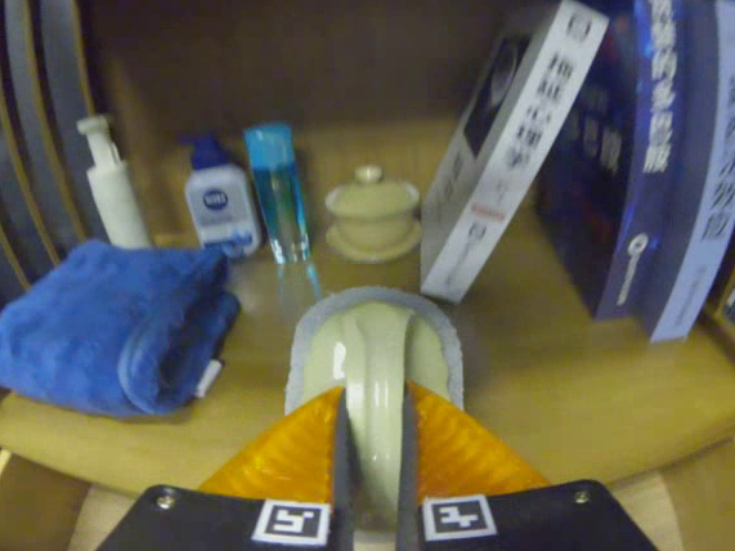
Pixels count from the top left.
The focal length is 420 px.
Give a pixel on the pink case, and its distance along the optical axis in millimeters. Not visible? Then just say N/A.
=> N/A
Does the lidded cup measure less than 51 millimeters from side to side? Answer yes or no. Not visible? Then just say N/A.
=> No.
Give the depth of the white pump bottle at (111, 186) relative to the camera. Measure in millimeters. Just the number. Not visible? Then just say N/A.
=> 337
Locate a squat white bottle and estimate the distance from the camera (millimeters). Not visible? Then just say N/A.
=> (222, 198), 374 millimeters
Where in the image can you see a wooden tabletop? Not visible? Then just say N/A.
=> (570, 379)
